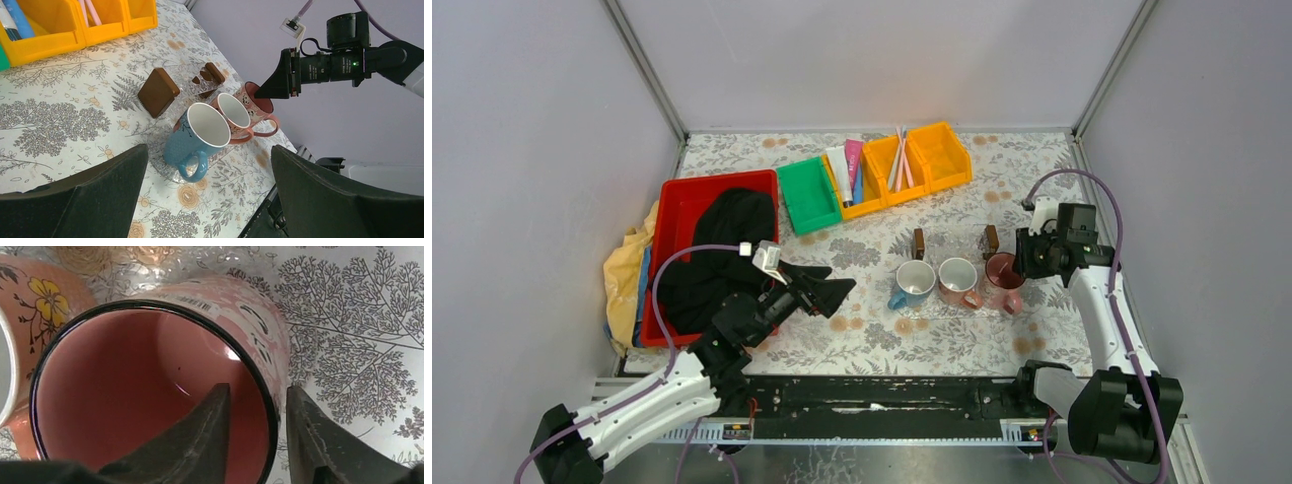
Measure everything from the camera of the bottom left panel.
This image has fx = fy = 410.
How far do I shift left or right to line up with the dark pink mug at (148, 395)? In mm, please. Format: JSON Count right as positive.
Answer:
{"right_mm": -59}
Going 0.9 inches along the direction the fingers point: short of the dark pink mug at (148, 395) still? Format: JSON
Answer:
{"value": true}
